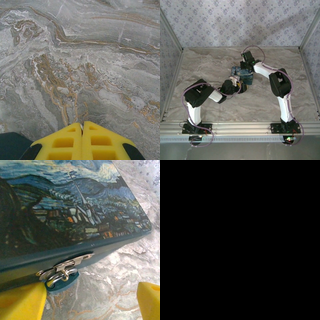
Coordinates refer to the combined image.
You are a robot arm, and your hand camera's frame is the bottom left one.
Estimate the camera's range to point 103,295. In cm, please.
about 13.9cm

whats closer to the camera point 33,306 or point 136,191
point 33,306

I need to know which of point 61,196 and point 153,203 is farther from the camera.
point 153,203

